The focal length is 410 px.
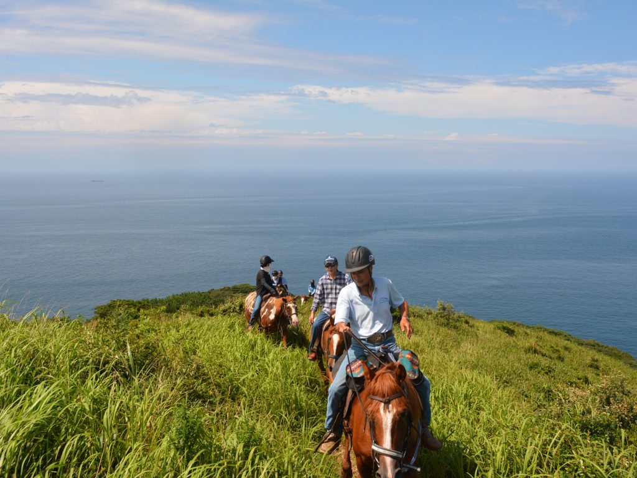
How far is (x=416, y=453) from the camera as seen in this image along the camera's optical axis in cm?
452

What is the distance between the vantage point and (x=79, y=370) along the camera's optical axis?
18.1 ft

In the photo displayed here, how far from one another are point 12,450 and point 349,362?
366cm

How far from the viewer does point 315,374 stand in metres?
9.05

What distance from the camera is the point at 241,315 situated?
1566 centimetres

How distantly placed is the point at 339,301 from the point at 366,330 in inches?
21.9

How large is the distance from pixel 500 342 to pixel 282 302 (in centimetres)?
1363

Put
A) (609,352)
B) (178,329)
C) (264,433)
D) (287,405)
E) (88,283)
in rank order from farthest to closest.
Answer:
(88,283)
(609,352)
(178,329)
(287,405)
(264,433)

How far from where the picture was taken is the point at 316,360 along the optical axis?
31.1ft

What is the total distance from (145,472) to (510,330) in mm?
25590

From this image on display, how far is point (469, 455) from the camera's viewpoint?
554cm

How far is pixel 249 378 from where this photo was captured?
7.54 m

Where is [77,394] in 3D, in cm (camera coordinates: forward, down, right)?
(485, 181, -282)

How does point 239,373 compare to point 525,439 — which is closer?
point 525,439

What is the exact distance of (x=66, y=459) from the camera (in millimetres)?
4074

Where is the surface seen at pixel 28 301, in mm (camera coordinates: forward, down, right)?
(52281, 7877, -36486)

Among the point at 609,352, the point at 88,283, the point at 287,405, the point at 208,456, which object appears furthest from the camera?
the point at 88,283

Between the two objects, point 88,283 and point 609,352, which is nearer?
point 609,352

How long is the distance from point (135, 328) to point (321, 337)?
13.1ft

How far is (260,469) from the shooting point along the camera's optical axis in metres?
4.58

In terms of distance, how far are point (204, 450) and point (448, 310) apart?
22.2 metres

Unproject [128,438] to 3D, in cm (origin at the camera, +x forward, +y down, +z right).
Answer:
(452, 217, -207)
